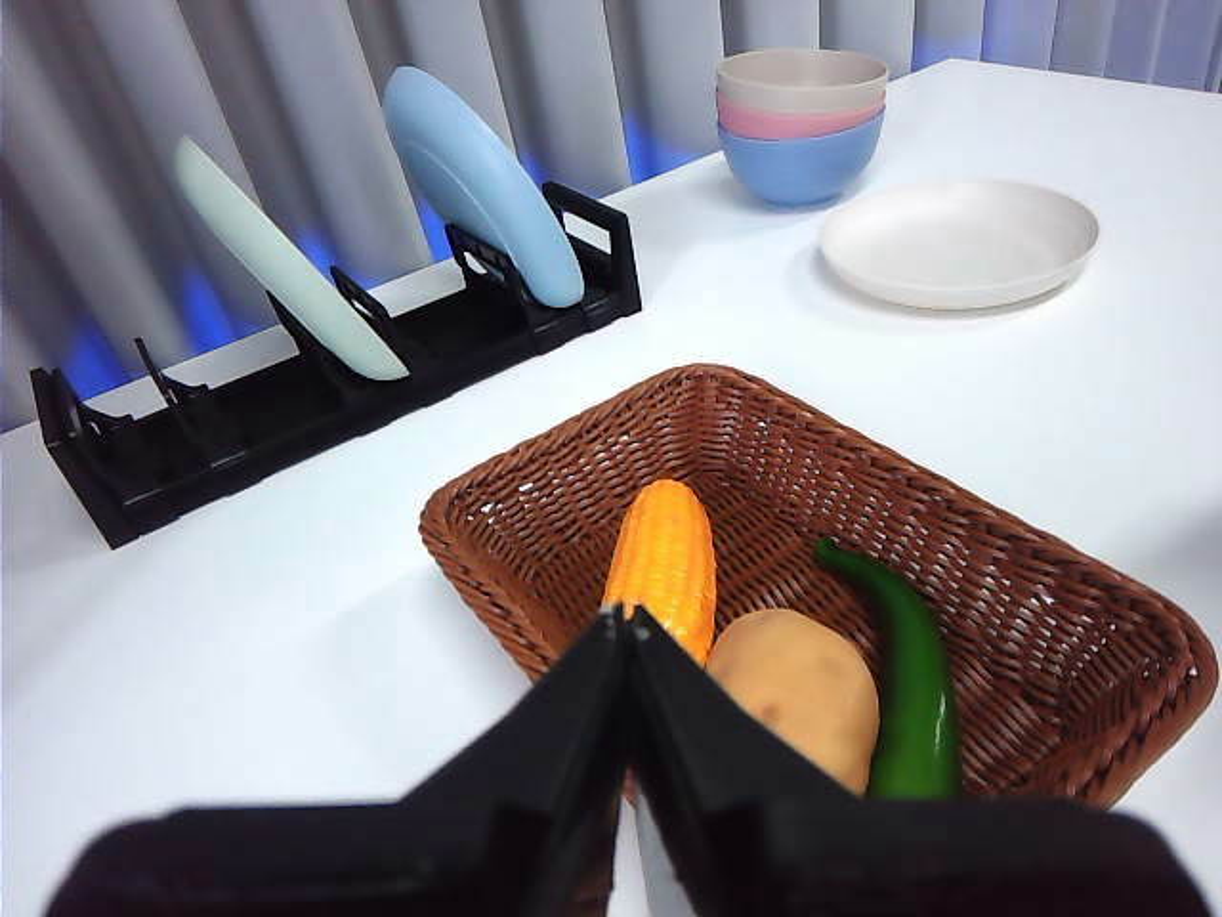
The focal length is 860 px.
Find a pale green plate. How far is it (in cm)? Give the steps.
Position in the image: (287, 258)
Endpoints: (262, 287), (301, 250)
Size in pixels = sqrt((301 - 262)**2 + (287 - 250)**2) = 54 px
Physical size ~ 3.3 cm
Distance from the camera = focal length * physical size / size in pixels = 860 * 3.3 / 54 = 52.6 cm
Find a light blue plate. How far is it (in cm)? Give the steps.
Position in the image: (482, 180)
Endpoints: (387, 82), (579, 302)
Size in pixels = sqrt((579 - 387)**2 + (302 - 82)**2) = 292 px
Physical size ~ 19.3 cm
Distance from the camera = focal length * physical size / size in pixels = 860 * 19.3 / 292 = 56.8 cm
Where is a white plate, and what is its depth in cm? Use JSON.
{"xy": [959, 237], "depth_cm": 70.4}
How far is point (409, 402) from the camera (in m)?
0.618
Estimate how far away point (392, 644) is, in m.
0.451
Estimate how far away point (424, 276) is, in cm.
80.6
